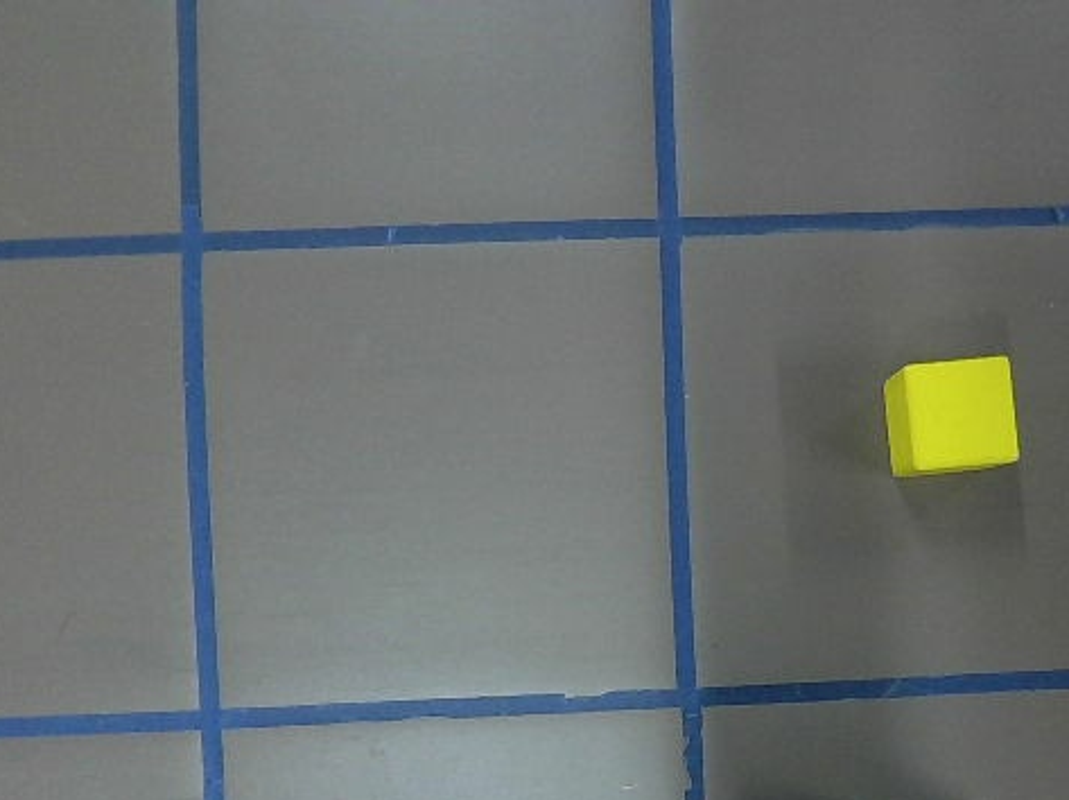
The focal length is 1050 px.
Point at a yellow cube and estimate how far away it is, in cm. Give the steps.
Location: (948, 407)
Edge pixels: (887, 422), (1013, 409)
Apparent size = √((1013 - 887)² + (422 - 409)²) = 127 px
Physical size ≈ 5.9 cm
Depth = focal length · physical size / apparent size = 1050 · 5.9 / 127 = 48.8 cm
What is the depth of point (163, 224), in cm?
52.2
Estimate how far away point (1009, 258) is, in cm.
53.6
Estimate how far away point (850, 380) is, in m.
0.53
